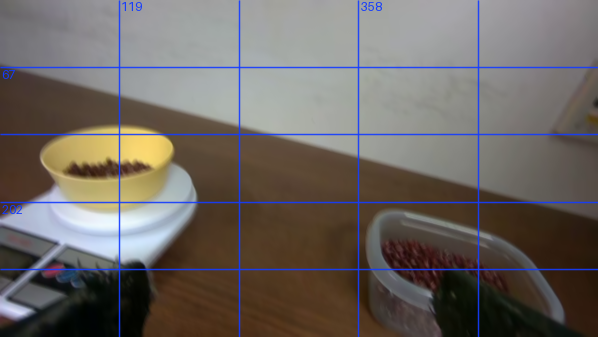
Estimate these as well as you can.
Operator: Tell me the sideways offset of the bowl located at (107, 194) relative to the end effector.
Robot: Left by 0.179 meters.
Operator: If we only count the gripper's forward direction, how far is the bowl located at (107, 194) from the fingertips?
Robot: 0.175 meters.
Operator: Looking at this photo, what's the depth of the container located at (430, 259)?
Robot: 0.307 meters.
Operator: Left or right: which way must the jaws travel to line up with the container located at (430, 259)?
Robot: Right.
